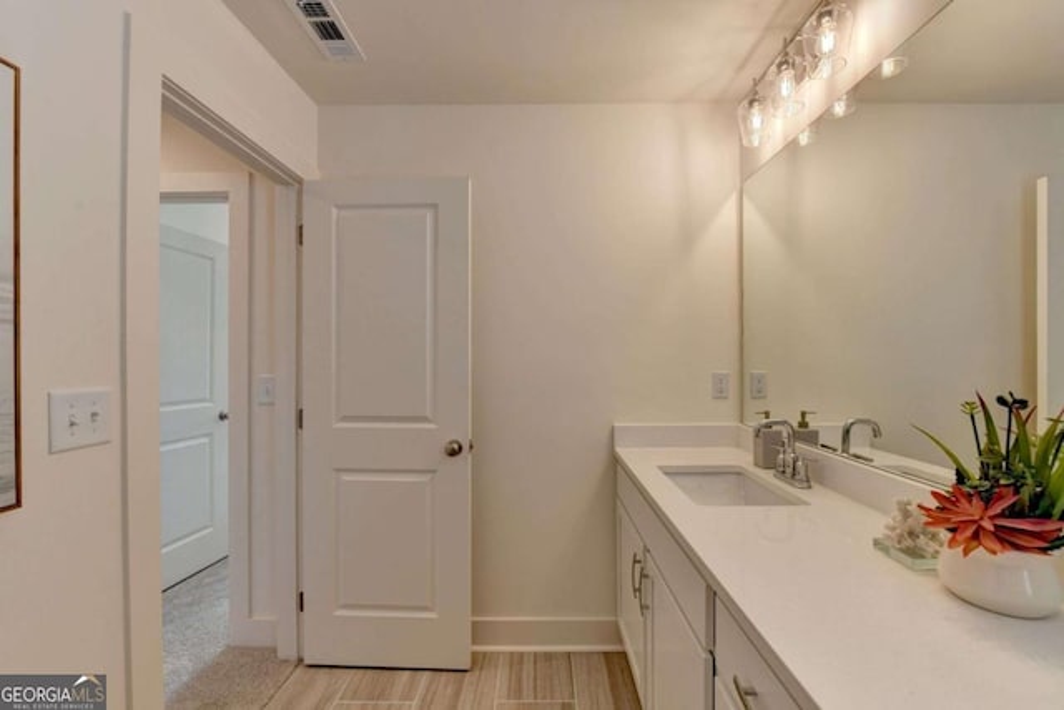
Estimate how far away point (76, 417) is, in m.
1.02
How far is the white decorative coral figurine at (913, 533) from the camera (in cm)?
99.7
